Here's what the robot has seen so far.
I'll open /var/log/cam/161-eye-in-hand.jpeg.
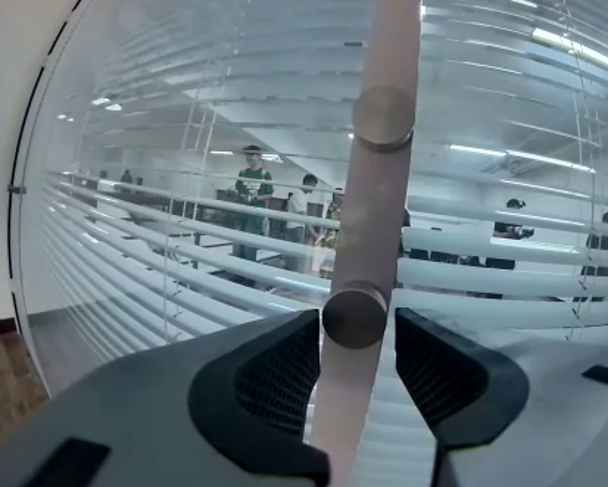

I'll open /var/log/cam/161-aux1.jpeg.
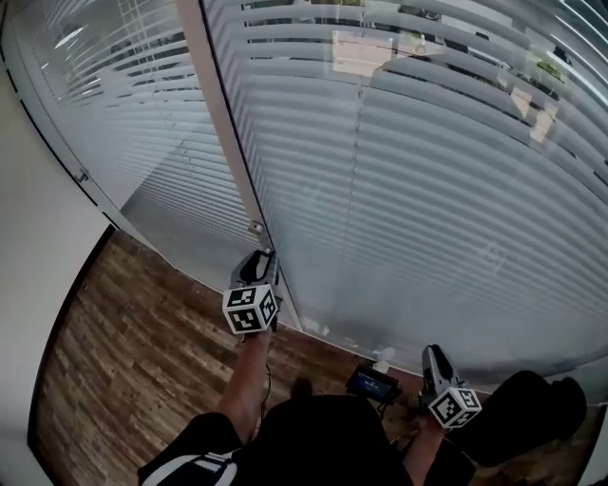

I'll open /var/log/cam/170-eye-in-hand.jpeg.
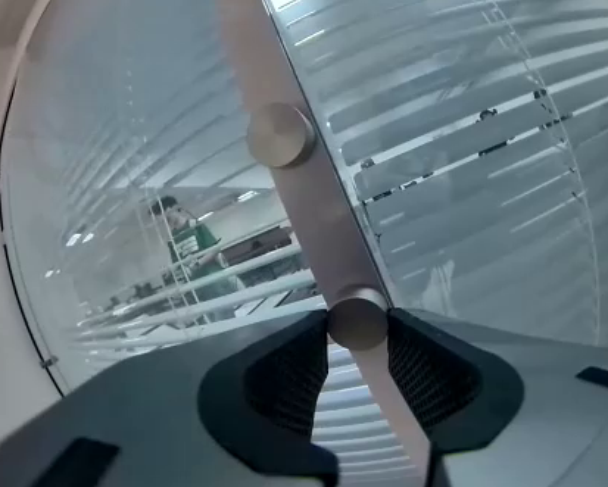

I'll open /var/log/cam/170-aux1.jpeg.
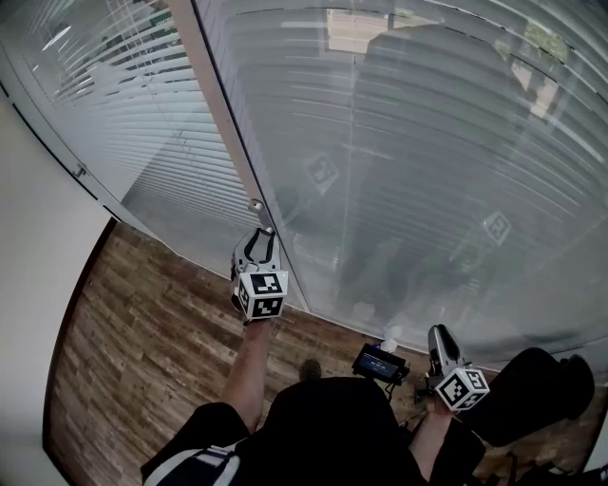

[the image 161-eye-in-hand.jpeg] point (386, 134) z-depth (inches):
4
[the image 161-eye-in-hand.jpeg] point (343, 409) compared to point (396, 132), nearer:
point (396, 132)
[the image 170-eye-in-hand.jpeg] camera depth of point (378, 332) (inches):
4
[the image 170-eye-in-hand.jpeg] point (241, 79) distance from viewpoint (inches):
5
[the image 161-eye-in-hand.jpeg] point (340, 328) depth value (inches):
4
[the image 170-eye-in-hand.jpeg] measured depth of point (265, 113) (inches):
4
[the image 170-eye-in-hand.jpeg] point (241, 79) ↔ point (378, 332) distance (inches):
7
